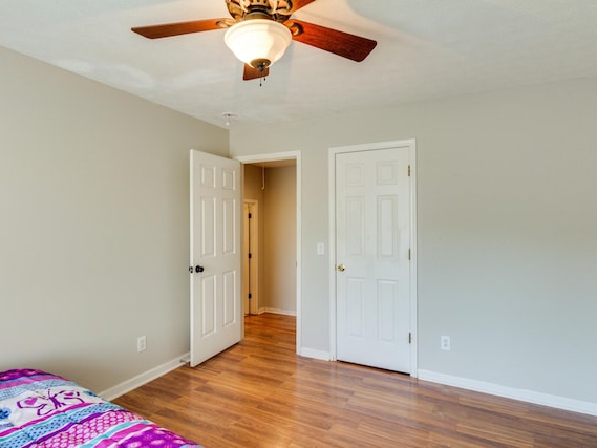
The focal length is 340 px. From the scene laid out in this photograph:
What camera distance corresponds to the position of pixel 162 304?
309 centimetres

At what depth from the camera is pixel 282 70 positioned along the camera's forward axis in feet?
7.65

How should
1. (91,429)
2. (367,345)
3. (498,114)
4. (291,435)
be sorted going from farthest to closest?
(367,345) → (498,114) → (291,435) → (91,429)

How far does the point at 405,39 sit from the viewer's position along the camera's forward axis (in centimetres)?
190

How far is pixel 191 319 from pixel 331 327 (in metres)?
1.33

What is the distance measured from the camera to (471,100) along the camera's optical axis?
2.71 m

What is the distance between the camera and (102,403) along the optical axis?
1659 millimetres

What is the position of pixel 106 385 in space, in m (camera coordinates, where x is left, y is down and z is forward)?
(1.47, 1.24, 2.61)

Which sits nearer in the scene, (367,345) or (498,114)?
(498,114)

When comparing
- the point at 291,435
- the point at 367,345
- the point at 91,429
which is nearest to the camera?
the point at 91,429

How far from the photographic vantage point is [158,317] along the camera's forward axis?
3.06 meters

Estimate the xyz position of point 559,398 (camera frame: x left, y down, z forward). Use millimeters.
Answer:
(-1929, 1284, 2438)

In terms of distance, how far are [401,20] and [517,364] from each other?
8.44 feet

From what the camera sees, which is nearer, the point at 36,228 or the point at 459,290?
the point at 36,228

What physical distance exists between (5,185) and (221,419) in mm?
2028

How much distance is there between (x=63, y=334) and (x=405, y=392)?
2568 millimetres

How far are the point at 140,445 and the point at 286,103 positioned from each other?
257 cm

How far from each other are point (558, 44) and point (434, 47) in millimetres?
708

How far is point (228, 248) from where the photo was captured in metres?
3.61

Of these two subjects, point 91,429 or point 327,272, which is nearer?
point 91,429

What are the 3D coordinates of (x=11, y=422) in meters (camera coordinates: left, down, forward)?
(1.22, 0.84, 1.47)

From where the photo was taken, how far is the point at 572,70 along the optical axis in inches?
89.2

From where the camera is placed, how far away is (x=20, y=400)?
162 cm
